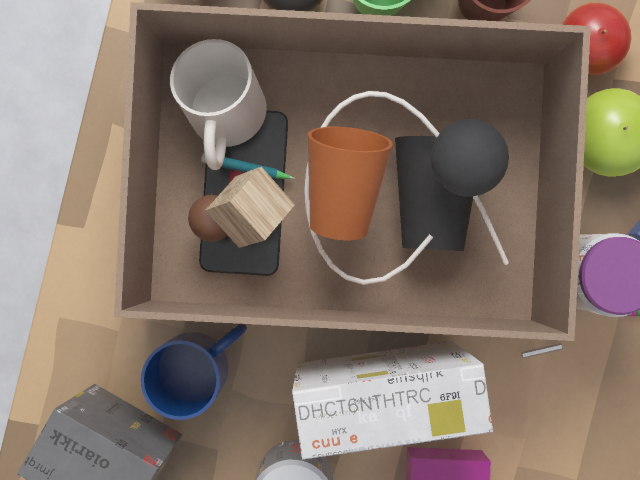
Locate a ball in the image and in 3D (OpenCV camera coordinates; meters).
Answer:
(469,157), at (0.124, -0.069, 0.966)

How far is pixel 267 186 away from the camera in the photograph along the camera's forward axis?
1.020m

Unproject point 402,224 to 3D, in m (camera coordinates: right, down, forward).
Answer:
(0.076, -0.014, 1.075)

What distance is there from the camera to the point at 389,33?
1.005m

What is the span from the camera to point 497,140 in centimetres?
97.6

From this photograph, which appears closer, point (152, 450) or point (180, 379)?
point (152, 450)

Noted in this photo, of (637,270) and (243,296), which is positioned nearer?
(637,270)

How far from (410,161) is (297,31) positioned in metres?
0.156

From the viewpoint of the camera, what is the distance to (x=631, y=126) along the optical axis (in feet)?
3.447

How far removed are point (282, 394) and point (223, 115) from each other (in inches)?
11.13

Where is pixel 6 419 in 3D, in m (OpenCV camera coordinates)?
(-0.475, 0.272, 1.758)

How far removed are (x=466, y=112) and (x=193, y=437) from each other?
412 mm

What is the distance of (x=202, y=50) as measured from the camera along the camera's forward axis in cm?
105.4

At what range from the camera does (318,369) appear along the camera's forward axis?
1041 mm

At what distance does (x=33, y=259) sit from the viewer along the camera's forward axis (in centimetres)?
175.9

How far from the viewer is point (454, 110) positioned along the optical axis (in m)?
1.123

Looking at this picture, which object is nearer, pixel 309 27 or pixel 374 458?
pixel 309 27

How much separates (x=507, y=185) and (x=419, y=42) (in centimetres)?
17.5
